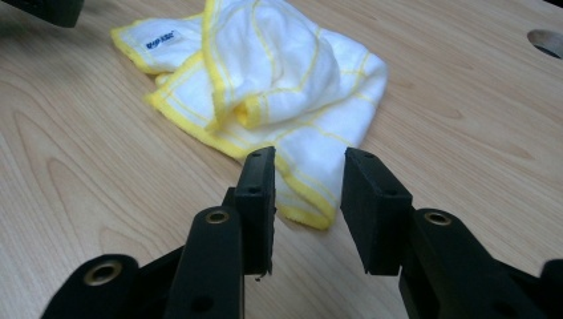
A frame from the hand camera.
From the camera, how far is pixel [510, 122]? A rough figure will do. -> 0.21 m
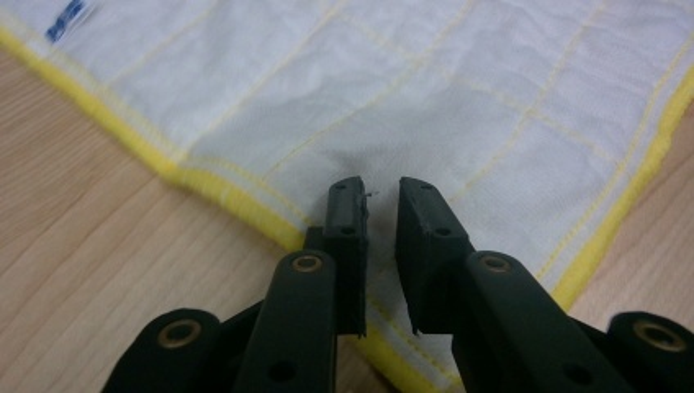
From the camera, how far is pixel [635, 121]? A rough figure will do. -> 0.13 m
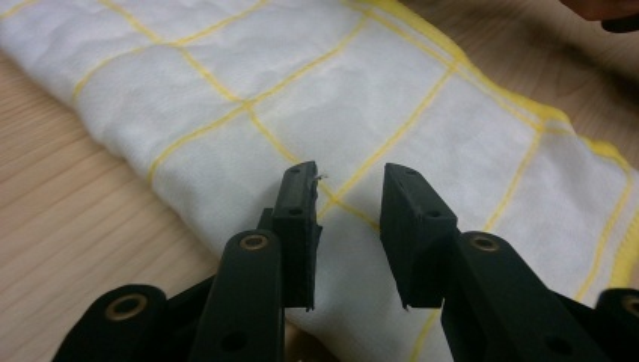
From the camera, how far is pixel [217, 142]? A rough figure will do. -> 0.12 m
